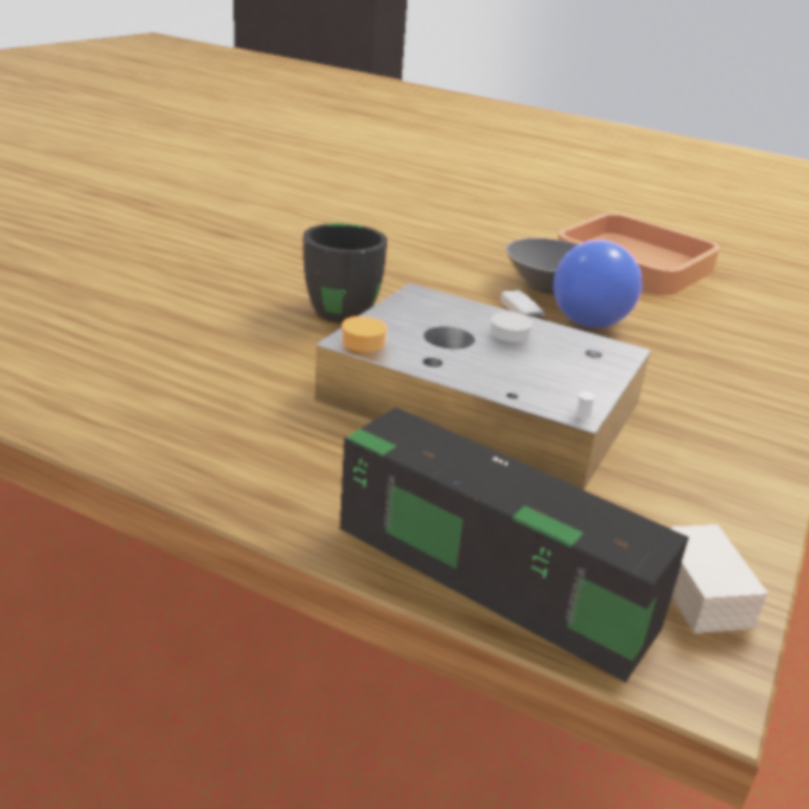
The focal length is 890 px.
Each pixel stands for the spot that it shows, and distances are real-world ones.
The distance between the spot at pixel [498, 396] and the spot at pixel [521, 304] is 210 millimetres.
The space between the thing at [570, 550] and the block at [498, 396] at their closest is 62 millimetres.
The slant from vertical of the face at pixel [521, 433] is 0°.
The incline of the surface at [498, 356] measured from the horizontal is 0°.
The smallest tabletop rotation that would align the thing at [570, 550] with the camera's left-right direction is 36°.
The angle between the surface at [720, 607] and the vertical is 0°.
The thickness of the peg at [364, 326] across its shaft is 27 millimetres.
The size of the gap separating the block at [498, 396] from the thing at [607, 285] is 70 millimetres.
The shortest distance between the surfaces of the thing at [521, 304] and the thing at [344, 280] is 104 millimetres.
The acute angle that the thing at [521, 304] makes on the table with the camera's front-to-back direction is 23°.
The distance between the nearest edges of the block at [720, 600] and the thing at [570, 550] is 15 millimetres.
